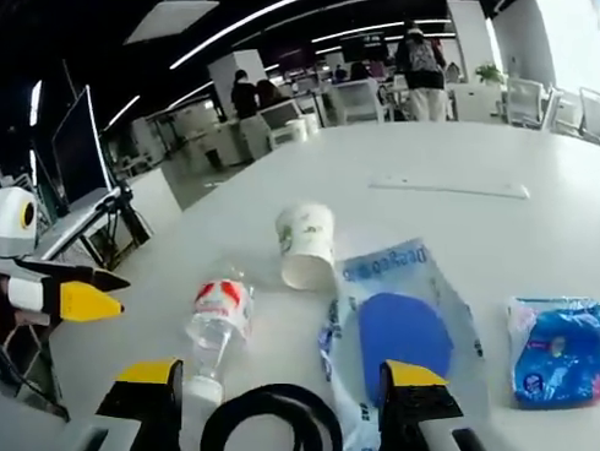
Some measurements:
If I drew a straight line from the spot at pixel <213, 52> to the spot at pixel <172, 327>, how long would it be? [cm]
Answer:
610.7 cm.
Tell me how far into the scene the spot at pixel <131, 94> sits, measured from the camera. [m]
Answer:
4.042 m.
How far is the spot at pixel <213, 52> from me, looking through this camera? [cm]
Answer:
455.4 cm.
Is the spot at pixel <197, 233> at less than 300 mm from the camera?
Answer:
No.
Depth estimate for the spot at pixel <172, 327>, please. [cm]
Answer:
26.9 cm.
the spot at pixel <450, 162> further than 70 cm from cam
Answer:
No.
